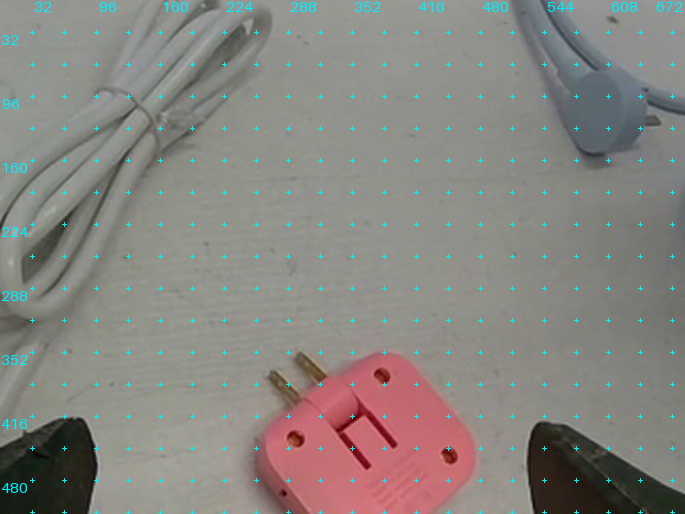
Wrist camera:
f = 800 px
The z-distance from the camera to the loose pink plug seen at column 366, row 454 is 259mm.
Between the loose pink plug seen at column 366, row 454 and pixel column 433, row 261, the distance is 99mm.
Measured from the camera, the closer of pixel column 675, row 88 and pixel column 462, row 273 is pixel column 462, row 273.
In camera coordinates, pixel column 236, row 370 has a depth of 281mm.
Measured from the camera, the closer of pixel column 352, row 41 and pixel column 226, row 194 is pixel column 226, row 194.
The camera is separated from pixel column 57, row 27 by 344mm.
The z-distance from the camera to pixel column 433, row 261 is 330mm.
